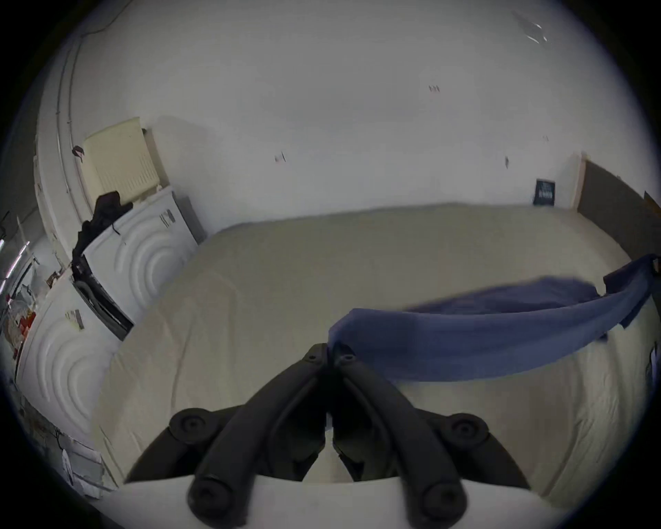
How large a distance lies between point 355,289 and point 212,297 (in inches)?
15.12

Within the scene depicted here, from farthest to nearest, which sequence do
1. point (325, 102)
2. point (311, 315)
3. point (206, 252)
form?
point (206, 252) → point (325, 102) → point (311, 315)

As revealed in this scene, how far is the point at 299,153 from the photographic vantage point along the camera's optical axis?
2.288 feet

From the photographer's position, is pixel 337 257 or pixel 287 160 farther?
pixel 287 160

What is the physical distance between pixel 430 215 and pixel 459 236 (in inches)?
6.33

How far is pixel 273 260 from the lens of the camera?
0.558 meters

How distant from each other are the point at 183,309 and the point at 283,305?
33.4 centimetres

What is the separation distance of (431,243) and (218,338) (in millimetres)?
568

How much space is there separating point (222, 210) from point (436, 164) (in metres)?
1.039

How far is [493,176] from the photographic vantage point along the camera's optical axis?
590 millimetres

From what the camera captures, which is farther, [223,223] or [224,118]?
[223,223]

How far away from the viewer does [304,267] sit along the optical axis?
1.647ft

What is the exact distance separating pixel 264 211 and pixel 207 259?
0.367 m

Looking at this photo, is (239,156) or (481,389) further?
(239,156)

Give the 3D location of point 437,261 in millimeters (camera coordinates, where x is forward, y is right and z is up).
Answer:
(417, 252, 9)

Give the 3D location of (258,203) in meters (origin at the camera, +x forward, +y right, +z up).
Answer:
(0.869, -0.350, 0.296)

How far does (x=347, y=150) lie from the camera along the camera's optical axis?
66.6 cm

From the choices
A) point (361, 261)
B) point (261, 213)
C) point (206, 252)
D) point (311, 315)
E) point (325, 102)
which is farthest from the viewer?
point (261, 213)

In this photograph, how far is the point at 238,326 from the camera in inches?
14.83

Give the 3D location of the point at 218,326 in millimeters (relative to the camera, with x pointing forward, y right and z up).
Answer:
(387, -257, -140)

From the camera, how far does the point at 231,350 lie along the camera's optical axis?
1.081 ft

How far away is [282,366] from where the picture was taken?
0.959 feet

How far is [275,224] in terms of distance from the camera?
792 mm
